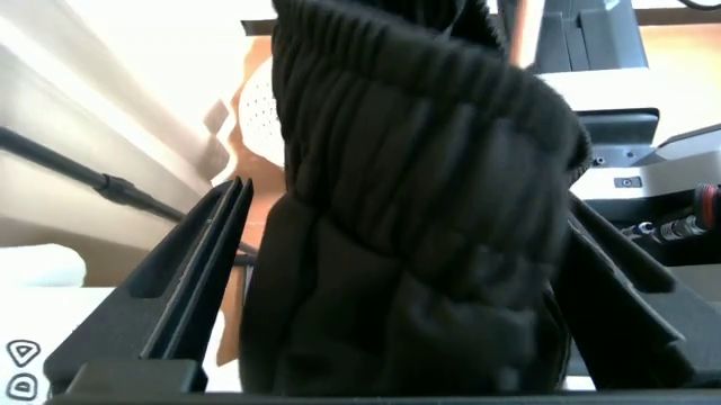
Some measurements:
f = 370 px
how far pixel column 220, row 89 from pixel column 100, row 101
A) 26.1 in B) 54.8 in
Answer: A
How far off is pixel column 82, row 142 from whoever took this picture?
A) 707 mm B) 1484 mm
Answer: A
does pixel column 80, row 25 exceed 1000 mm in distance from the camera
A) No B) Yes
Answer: A
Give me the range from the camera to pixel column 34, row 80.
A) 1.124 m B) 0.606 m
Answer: B
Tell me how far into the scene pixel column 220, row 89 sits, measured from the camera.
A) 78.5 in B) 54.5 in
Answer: B
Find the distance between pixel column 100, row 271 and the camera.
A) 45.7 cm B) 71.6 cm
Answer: B
